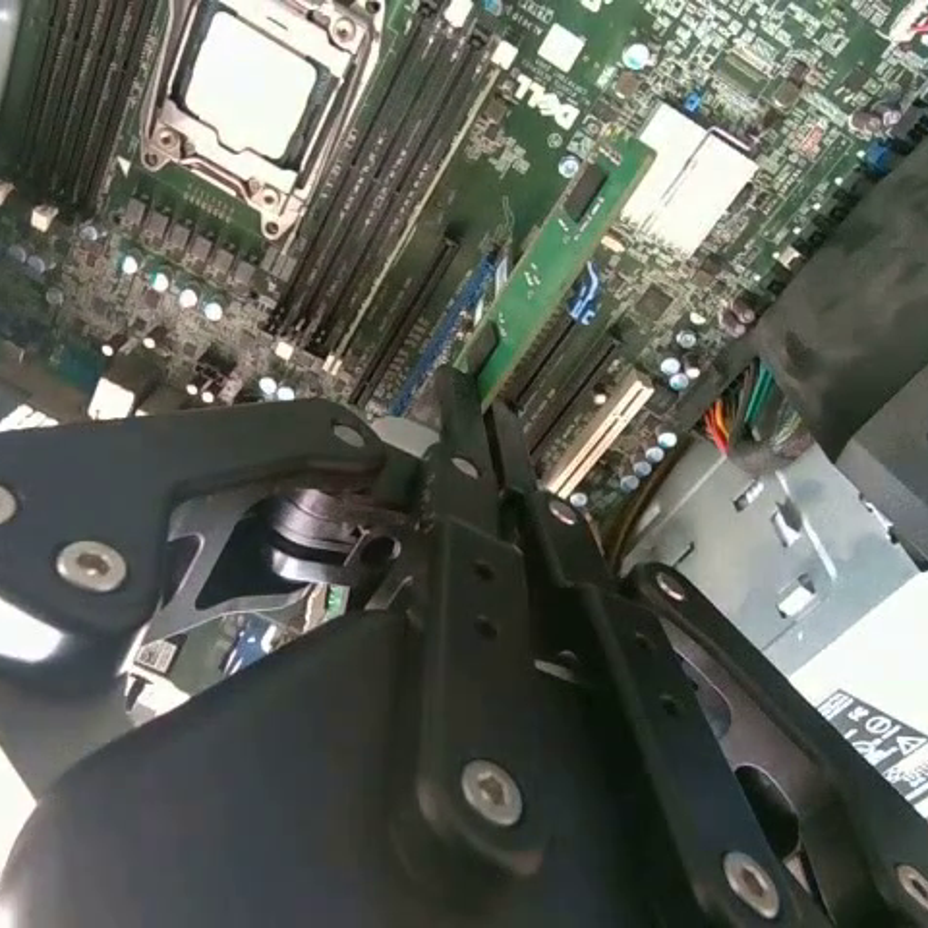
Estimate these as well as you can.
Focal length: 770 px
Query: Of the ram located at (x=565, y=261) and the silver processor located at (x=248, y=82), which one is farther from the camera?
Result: The silver processor.
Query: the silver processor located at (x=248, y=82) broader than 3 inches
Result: Nope.
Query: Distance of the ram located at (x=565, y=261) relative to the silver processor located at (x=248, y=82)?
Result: 19.3 centimetres.
